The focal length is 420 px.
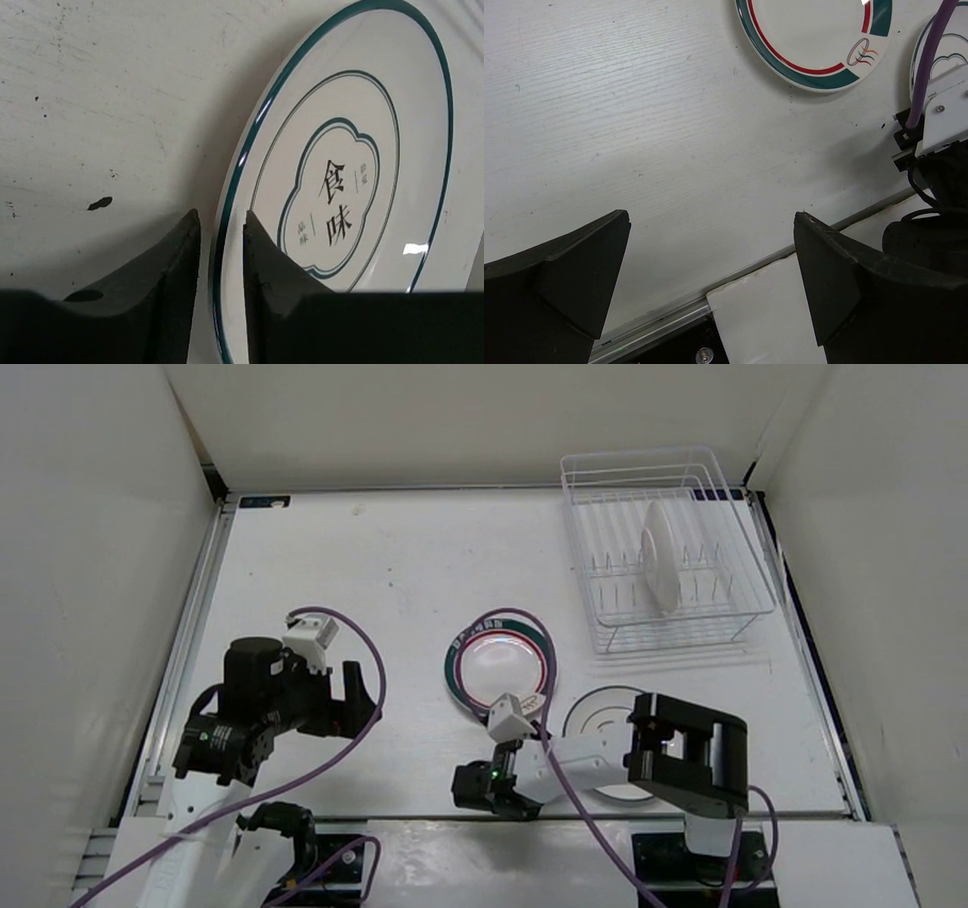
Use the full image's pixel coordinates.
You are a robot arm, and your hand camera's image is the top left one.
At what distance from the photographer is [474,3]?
0.299 meters

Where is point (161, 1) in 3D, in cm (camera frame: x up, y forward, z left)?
(5.4, 12.3, 2.4)

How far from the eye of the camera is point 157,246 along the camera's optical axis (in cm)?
11.3

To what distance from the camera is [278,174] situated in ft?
0.600

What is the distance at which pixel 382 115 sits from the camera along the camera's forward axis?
0.233 meters

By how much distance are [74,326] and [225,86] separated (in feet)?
0.369

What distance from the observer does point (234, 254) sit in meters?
0.171

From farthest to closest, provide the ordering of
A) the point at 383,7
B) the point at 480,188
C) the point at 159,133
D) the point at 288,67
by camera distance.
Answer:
the point at 480,188, the point at 383,7, the point at 288,67, the point at 159,133

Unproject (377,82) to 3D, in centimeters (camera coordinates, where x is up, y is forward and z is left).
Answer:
(5.3, 21.9, -7.2)

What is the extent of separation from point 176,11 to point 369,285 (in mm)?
216

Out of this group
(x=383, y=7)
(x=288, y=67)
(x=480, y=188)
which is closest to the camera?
(x=288, y=67)

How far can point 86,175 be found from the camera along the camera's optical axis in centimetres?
11.9

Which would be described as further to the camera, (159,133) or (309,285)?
(159,133)

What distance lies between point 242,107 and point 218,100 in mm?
13

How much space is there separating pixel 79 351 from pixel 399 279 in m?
0.284

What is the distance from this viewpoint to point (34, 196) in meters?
0.110

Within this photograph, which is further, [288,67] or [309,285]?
[288,67]

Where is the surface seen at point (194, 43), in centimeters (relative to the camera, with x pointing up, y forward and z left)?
(4.5, 13.5, 1.5)

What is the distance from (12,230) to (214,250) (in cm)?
6.7

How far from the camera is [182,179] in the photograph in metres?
0.145

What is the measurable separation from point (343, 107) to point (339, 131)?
0.012m

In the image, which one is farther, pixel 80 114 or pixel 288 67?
pixel 288 67

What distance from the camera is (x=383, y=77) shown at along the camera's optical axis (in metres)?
0.221
